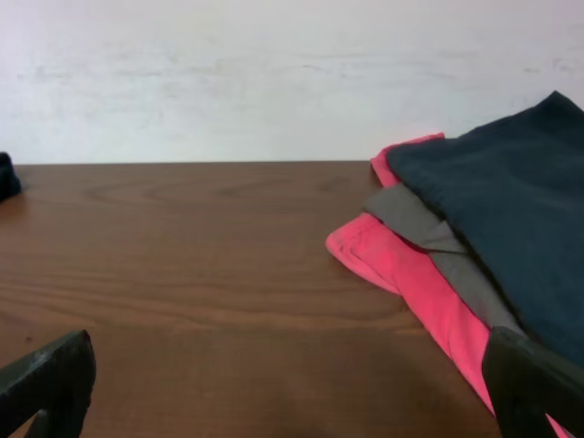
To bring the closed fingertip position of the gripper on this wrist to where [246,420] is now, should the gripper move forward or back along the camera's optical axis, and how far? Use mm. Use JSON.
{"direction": "forward", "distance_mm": 162}

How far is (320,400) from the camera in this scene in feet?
0.876

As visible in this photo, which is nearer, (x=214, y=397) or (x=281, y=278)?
(x=214, y=397)

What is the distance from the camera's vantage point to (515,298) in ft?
0.915

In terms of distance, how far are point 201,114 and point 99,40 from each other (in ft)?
0.554

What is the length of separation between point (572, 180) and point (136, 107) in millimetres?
568

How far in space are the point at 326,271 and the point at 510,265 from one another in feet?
0.517

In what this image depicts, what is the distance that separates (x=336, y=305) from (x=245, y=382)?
0.104 m

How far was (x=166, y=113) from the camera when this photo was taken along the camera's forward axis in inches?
23.28

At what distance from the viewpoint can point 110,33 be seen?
0.535 m

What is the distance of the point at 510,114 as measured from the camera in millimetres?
562

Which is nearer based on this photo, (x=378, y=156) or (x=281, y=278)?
(x=281, y=278)

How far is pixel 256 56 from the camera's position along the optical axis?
537 millimetres

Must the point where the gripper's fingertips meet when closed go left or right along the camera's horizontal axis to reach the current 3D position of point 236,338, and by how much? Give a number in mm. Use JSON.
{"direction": "left", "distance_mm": 43}

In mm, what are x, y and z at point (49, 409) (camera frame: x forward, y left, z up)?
(83, 52, -41)

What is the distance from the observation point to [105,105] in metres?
0.592

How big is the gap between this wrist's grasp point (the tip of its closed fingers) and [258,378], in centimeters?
20.6

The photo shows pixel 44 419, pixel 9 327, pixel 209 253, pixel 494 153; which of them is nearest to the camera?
pixel 44 419

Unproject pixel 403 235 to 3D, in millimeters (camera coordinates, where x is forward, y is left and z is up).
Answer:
(389, -109, -16)

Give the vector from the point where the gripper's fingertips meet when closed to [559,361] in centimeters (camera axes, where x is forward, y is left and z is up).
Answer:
(-1.8, -5.4, 0.7)

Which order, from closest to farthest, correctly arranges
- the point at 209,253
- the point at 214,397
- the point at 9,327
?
the point at 214,397 < the point at 9,327 < the point at 209,253

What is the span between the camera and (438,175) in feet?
1.433

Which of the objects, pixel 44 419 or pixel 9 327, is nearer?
pixel 44 419

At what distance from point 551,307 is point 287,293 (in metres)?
0.203

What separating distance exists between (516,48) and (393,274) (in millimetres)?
372

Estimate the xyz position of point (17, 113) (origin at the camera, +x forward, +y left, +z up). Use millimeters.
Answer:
(609, 432, 166)

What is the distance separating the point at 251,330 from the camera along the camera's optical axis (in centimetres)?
32.4
